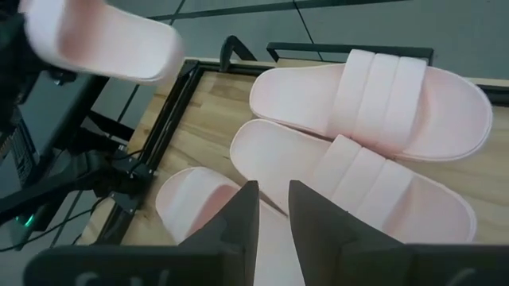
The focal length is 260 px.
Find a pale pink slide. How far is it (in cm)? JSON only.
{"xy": [390, 102], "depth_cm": 23.2}
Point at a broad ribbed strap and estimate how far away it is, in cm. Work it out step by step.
Location: (202, 183)
Edge pixels: (166, 228), (216, 175)
Apparent span = √((216 - 166)² + (228 - 175)²) = 73 px
Physical span ≈ 9.2 cm
Distance from the camera = focal length × physical span / apparent span = 260 × 9.2 / 73 = 32.8 cm
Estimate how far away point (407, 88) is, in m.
0.23
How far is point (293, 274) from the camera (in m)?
0.24
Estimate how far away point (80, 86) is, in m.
0.80
